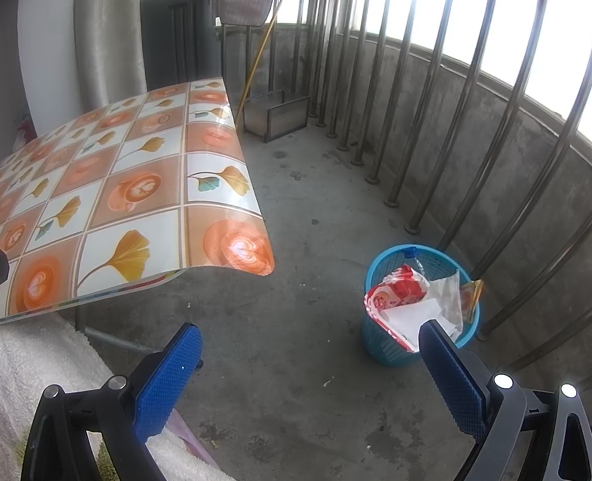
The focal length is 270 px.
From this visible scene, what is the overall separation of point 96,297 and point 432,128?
1.009 meters

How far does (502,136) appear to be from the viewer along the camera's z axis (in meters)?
0.453

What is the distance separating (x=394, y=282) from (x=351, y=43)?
1123 millimetres

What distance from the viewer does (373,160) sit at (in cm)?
109.0

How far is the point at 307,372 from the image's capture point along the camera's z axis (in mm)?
556

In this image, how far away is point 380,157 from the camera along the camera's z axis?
3.205ft

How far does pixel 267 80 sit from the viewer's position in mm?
1463

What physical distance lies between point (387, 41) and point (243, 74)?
36.60 inches

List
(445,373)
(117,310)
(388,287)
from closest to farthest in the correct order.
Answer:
(445,373)
(388,287)
(117,310)

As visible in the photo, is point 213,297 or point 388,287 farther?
point 213,297

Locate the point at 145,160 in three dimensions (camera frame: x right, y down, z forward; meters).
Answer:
(-0.178, -0.094, 0.273)

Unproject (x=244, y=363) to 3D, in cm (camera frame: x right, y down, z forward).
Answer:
(-12.0, 27.8, 56.2)

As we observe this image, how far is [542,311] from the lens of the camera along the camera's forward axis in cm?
49.3

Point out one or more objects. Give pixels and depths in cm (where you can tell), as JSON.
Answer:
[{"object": "blue mesh trash basket", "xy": [379, 340]}, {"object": "plastic bottle", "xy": [414, 260]}, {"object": "metal dustpan", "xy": [276, 115], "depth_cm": 120.4}, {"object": "metal railing", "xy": [457, 117], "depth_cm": 56.6}, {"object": "red-and-white wrapper", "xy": [392, 296], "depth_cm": 46.5}]

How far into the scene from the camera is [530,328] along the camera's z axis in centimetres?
53.6

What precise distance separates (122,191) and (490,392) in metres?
0.309

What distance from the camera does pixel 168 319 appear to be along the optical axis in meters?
0.622

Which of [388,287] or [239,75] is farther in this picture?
[239,75]
